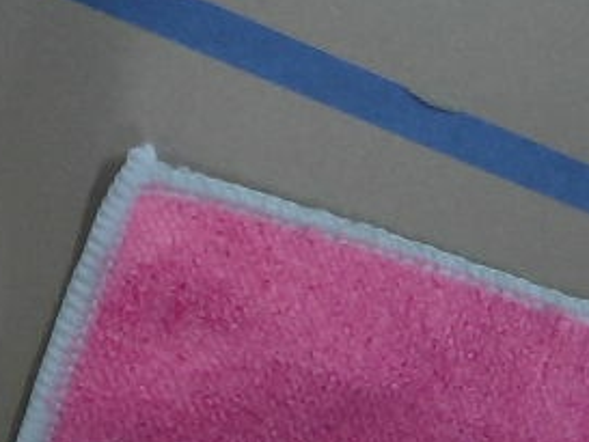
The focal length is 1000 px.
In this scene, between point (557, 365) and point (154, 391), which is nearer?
point (154, 391)

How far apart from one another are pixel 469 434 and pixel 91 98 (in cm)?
11.0

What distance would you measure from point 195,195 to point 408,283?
0.051 m

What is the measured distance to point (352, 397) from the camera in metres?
0.216

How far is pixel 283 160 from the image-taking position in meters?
0.209

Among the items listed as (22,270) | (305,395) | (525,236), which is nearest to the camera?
(22,270)

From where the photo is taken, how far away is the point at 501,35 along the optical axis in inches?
8.83

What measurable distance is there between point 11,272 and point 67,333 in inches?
0.63

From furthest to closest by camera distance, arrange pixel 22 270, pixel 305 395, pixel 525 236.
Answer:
pixel 525 236, pixel 305 395, pixel 22 270

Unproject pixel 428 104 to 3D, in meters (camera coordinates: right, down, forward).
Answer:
(0.028, -0.025, 0.220)

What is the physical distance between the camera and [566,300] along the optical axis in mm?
237

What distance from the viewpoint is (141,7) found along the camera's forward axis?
0.193 m

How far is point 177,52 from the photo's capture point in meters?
0.197

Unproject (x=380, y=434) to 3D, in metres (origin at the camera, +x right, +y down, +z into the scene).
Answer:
(0.018, 0.045, 0.223)

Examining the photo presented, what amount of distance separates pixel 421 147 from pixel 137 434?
0.278 ft

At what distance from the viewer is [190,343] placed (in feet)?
0.667

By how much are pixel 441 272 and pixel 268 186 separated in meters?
0.043

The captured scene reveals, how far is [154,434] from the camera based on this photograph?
201mm

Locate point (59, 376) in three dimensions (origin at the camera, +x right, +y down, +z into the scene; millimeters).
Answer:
(-45, 30, 193)

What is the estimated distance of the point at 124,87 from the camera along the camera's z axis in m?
0.194

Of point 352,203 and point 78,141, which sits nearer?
point 78,141

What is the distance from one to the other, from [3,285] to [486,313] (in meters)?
0.104

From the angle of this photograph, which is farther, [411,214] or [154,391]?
[411,214]
